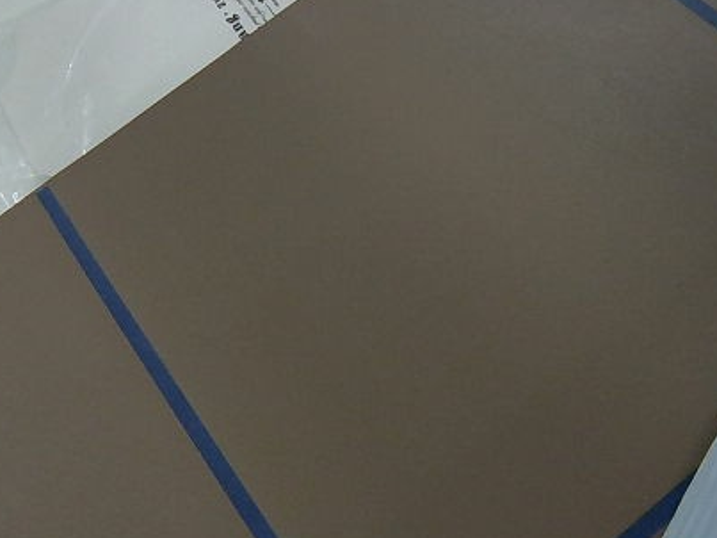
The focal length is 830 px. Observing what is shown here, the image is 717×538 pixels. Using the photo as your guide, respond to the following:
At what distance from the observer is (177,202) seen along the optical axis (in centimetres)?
53.6

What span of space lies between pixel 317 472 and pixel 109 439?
0.413ft

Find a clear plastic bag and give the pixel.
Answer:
[123, 20]

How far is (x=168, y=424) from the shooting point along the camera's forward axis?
47.8cm

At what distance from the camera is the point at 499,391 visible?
44.9 cm

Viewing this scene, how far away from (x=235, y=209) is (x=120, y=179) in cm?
8.7

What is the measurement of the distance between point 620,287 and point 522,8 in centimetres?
20.6

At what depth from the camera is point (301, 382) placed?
47.2 cm

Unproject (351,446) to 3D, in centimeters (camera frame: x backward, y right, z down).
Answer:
(-45.3, -0.4, 9.6)

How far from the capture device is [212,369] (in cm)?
48.6

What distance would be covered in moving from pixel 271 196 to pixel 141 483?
187 mm

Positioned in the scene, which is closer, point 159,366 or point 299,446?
point 299,446

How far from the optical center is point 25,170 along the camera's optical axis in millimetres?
700

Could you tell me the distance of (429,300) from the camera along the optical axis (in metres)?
0.477

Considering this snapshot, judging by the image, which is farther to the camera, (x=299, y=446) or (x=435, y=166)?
(x=435, y=166)

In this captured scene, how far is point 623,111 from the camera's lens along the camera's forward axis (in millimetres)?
499

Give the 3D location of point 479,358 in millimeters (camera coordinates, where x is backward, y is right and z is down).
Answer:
(-457, 67, 50)

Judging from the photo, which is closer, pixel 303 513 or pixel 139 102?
pixel 303 513
